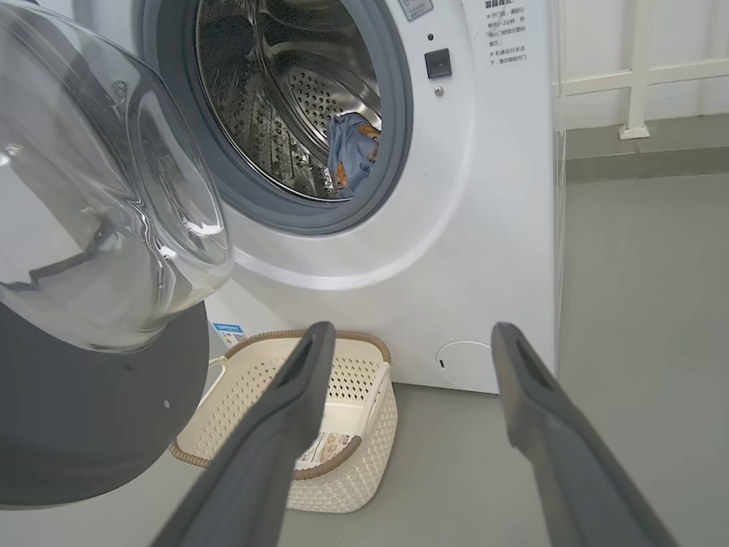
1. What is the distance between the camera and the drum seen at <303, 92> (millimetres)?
From the viewpoint of this photo, the drum seen at <303, 92> is 714 mm away.
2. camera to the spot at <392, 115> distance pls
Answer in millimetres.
The depth of the spot at <392, 115> is 366 mm.
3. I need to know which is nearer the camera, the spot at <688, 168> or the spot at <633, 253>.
From the camera's viewpoint, the closer of the spot at <688, 168> and the spot at <633, 253> is the spot at <633, 253>.
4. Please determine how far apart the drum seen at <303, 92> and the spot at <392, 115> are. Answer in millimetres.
Measured in 3D, the distance from the drum seen at <303, 92> to the spot at <392, 115> is 412 mm.
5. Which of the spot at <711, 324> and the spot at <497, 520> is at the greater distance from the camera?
Given the spot at <711, 324> and the spot at <497, 520>, the farther one from the lens is the spot at <711, 324>.
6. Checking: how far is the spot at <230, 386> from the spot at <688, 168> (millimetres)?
The real-world distance between the spot at <230, 386> and the spot at <688, 168> is approximately 1132 mm.
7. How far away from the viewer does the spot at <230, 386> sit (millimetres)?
From the look of it, the spot at <230, 386> is 609 mm from the camera.
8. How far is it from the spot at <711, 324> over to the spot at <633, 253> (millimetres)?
A string stretched from the spot at <711, 324> to the spot at <633, 253> would measure 222 mm.
